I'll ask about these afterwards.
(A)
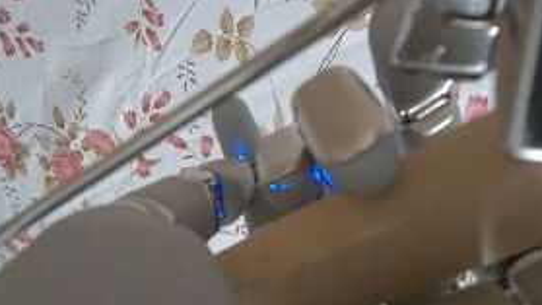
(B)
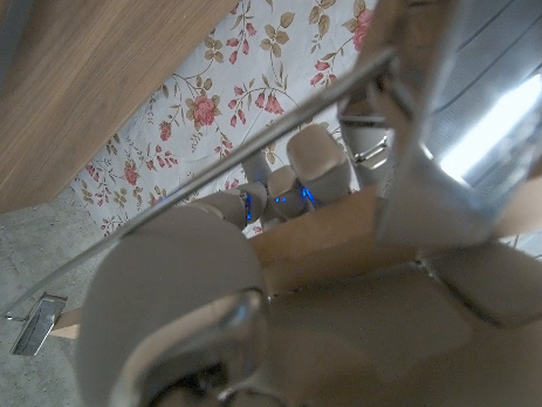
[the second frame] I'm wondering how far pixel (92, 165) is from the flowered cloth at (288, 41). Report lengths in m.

0.641

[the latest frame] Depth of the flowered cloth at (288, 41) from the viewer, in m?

0.439

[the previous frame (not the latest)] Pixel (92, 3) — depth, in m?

0.481

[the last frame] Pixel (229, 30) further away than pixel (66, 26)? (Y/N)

Y

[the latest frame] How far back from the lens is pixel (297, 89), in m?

0.451

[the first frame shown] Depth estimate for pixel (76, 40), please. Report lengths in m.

0.497

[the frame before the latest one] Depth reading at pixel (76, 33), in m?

0.495

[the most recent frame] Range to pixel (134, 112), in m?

0.603

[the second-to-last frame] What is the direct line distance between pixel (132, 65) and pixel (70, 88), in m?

0.092

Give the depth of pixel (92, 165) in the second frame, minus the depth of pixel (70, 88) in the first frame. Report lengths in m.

0.245

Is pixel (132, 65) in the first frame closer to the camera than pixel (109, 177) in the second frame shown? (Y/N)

Y

